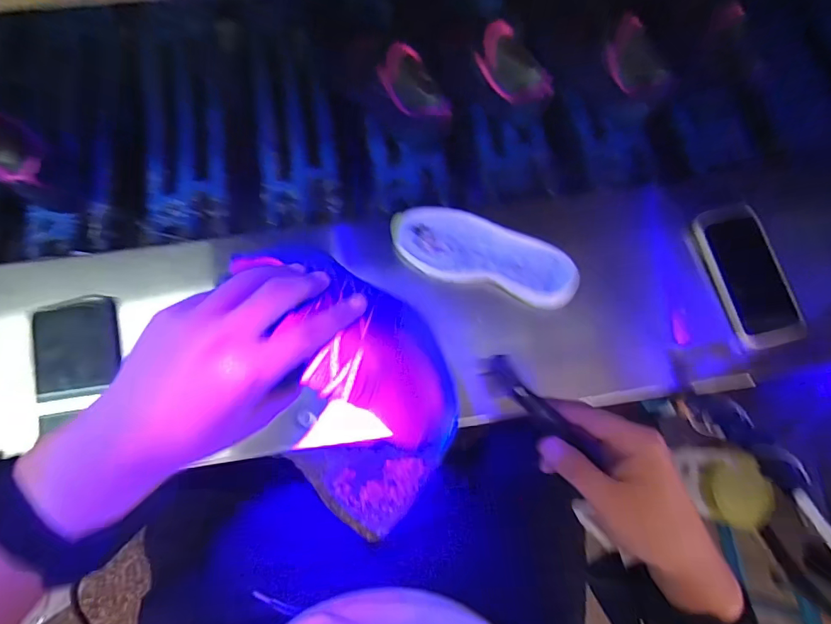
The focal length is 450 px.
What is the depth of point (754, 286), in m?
0.496
